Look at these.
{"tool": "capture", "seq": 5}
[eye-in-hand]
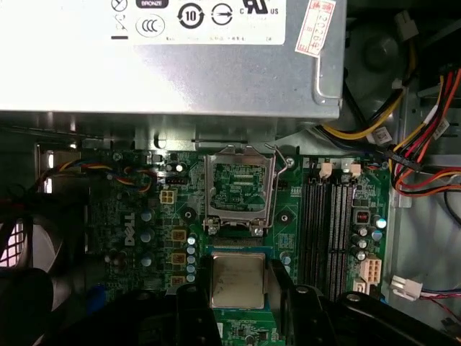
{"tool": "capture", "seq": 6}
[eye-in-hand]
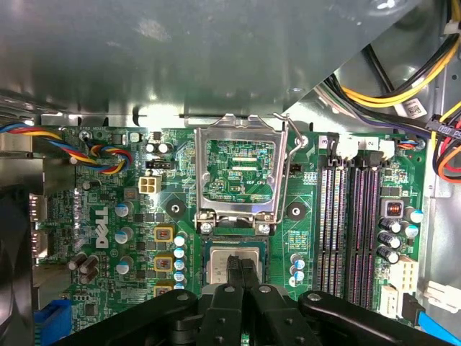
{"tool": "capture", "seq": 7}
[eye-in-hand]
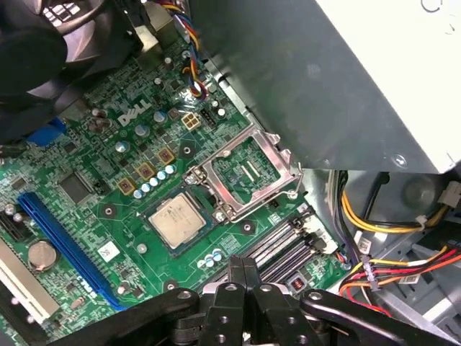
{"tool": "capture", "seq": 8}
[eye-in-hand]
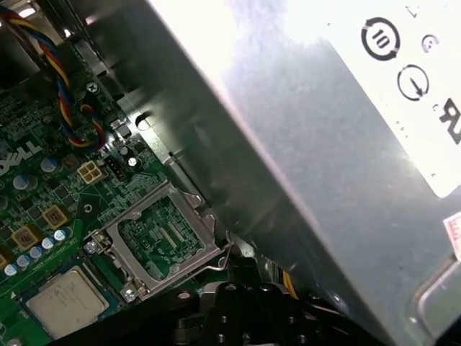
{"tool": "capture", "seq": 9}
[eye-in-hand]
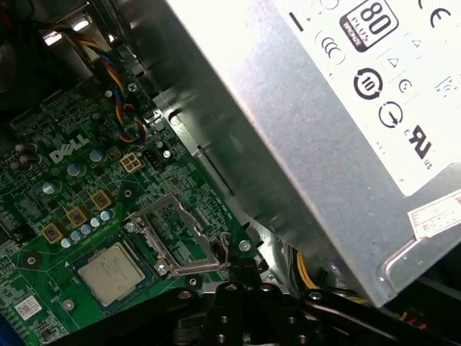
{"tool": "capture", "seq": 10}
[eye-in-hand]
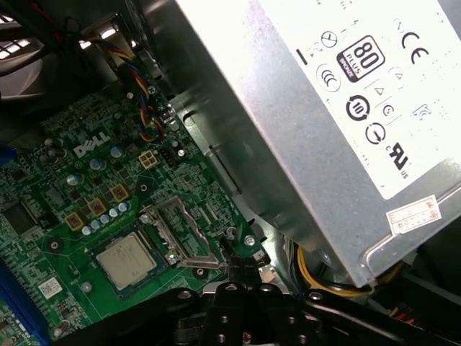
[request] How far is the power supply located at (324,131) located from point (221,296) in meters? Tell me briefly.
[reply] 0.069 m or so.
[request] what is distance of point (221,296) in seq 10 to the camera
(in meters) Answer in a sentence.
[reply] Point (221,296) in seq 10 sits about 0.105 m away.
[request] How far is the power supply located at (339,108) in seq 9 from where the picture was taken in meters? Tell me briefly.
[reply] Looks like 0.060 m.
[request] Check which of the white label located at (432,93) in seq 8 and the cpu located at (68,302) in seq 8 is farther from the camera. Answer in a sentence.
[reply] It would be the cpu.
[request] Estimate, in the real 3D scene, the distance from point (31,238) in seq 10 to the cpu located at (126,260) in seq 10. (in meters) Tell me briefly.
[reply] Best guess: 0.070 m.
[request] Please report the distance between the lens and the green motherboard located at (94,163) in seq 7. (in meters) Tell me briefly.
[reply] Looks like 0.214 m.
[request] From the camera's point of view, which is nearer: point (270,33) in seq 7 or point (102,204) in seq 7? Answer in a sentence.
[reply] Point (270,33) in seq 7 is nearer the lens.
